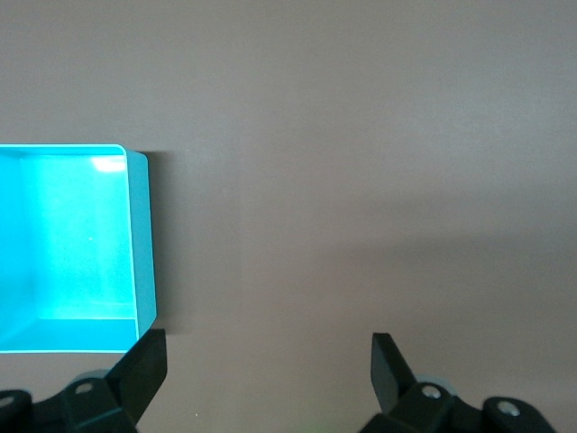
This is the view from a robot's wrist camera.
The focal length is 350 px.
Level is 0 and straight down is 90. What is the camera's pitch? 83 degrees
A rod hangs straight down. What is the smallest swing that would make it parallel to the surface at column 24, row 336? 5 degrees
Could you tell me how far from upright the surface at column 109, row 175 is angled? 90 degrees
